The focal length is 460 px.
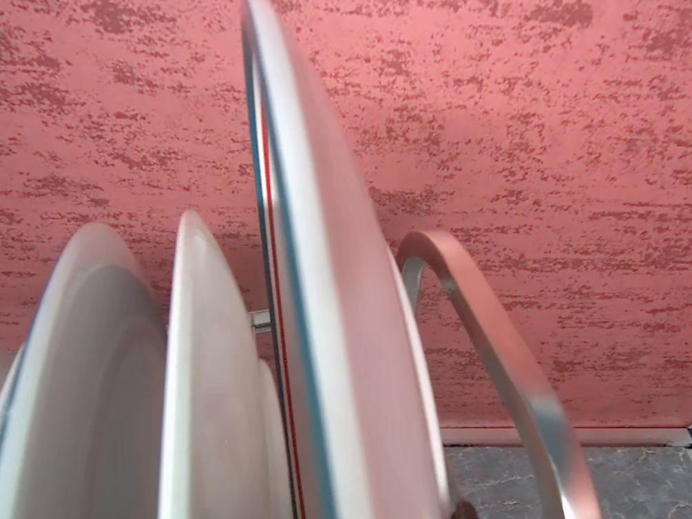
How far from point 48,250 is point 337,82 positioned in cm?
28.8

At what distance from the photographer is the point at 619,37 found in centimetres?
29.2

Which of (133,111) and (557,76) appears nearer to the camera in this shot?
(557,76)

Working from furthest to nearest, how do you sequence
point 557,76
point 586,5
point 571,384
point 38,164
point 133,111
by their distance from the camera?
point 571,384 → point 38,164 → point 133,111 → point 557,76 → point 586,5

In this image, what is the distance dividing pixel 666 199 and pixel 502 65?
195 mm

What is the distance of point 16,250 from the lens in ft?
1.45

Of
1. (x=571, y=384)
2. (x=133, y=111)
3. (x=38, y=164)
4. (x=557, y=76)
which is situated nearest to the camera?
(x=557, y=76)

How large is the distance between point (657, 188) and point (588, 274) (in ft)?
0.32

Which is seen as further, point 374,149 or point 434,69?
point 374,149

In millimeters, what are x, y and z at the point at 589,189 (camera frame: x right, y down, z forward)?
(205, -55, 364)

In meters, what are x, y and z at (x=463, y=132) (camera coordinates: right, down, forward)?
(0.089, -0.089, 0.340)

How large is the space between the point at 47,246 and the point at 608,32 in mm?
464

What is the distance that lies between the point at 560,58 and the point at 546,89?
0.81 inches

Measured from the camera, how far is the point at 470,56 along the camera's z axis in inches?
12.09

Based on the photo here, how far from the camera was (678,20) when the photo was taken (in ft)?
0.93

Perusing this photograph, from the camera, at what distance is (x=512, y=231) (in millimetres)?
393

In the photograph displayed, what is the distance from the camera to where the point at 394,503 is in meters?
0.06

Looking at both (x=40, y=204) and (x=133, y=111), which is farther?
(x=40, y=204)

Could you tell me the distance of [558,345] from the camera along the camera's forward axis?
1.592ft

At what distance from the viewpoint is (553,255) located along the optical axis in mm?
409

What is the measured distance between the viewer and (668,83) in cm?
30.7

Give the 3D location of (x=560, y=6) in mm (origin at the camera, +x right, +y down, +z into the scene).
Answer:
(138, -151, 284)

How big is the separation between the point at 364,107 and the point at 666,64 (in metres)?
0.21
